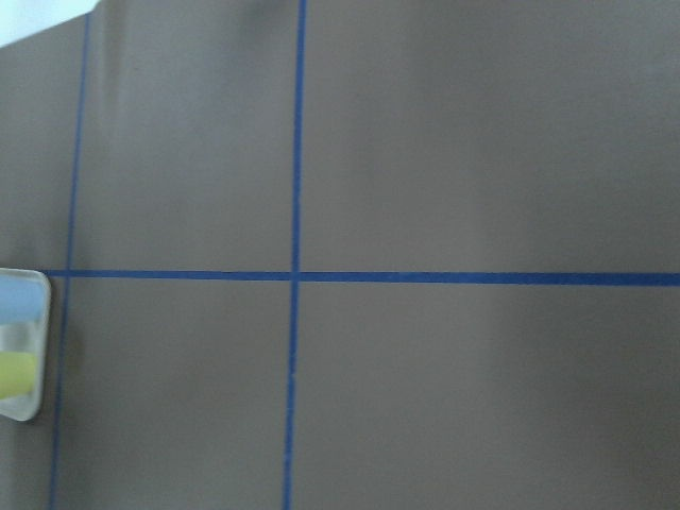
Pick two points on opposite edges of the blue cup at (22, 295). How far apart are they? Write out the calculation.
Real size ~ 6.0 cm
Edges: (22, 278), (22, 321)
Size in the image = 321 - 278 = 43 px
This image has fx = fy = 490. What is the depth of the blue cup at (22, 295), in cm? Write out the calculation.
Distance = focal length * real size / size in the image = 490 * 6.0 / 43 = 68.4 cm
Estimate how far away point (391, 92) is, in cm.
48.2
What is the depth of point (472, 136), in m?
0.438
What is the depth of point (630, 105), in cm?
38.0
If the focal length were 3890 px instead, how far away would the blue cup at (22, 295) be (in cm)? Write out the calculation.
Distance = focal length * real size / size in the image = 3890 * 6.0 / 43 = 542.8 cm
